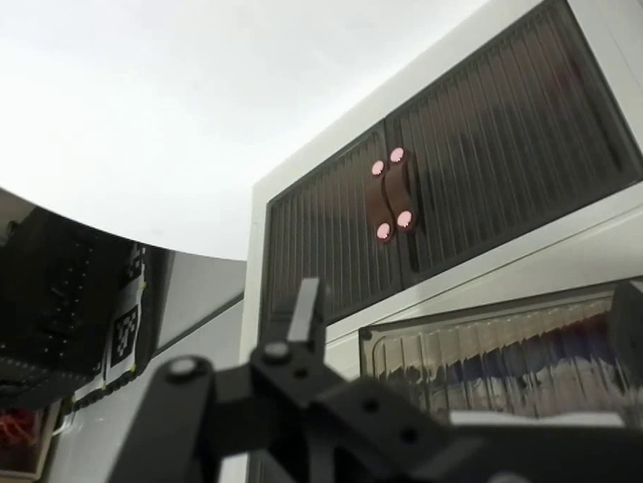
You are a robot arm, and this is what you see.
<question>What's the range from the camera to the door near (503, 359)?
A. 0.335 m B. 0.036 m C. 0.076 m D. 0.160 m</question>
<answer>A</answer>
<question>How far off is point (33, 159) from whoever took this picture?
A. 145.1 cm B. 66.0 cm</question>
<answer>B</answer>
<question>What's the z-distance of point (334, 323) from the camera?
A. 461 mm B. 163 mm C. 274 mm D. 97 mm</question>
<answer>A</answer>
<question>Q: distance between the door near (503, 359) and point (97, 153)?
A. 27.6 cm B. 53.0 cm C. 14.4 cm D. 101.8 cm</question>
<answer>B</answer>
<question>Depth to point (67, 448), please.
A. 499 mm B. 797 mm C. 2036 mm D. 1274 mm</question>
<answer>C</answer>
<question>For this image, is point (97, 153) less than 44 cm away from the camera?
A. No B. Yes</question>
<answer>A</answer>
